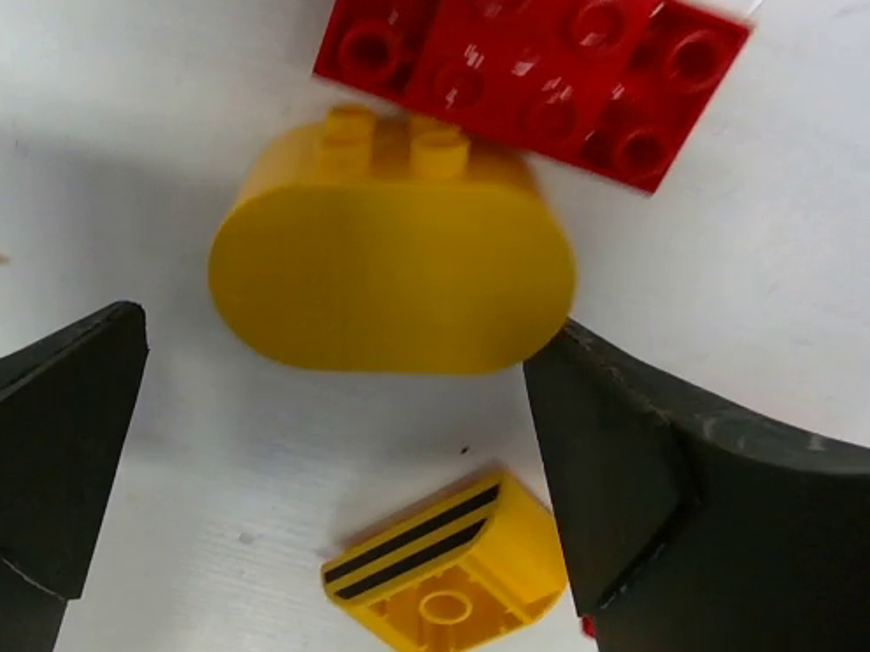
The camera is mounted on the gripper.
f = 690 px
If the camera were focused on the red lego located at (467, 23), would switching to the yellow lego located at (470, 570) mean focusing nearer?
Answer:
no
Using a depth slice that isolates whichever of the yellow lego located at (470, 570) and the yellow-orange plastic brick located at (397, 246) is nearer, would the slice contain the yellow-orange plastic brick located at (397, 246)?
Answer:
yes
